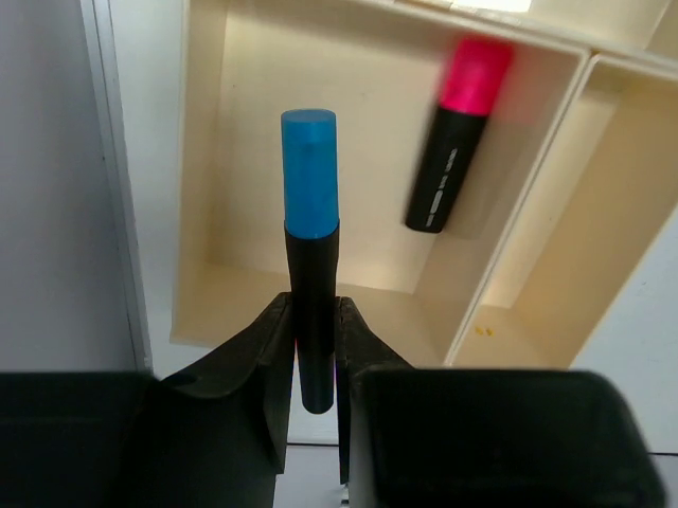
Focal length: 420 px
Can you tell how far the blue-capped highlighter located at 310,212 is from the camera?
About 11.4 centimeters.

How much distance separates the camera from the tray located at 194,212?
About 20.6 centimeters.

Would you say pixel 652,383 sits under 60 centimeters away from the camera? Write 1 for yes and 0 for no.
1

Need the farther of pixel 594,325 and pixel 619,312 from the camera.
Pixel 619,312.

